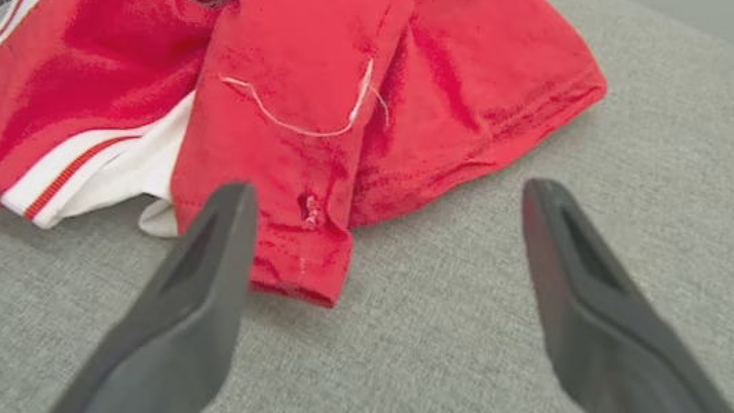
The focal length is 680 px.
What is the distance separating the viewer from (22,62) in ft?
0.676

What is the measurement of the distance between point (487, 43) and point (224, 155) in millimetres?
124

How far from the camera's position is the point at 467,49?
266 millimetres

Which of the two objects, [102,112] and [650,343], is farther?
[102,112]

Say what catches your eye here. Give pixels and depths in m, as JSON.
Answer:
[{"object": "garment", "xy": [281, 55], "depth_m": 0.212}]

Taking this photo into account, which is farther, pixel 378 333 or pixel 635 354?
pixel 378 333

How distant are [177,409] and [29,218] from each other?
14.5cm

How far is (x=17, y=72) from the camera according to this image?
0.205m

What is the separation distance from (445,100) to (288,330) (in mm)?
107

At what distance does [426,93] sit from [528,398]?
10.9 centimetres

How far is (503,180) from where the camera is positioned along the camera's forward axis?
264 mm

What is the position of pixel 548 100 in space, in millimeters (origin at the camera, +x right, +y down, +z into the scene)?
(73, -43, 272)

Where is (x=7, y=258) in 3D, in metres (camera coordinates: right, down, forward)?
(-0.109, 0.016, 0.205)

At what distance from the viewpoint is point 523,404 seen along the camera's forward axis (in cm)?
20.4

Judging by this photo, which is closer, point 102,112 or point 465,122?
point 102,112

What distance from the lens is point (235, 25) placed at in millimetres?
213

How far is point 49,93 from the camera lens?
0.693 feet

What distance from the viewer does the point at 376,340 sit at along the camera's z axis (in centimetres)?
20.8
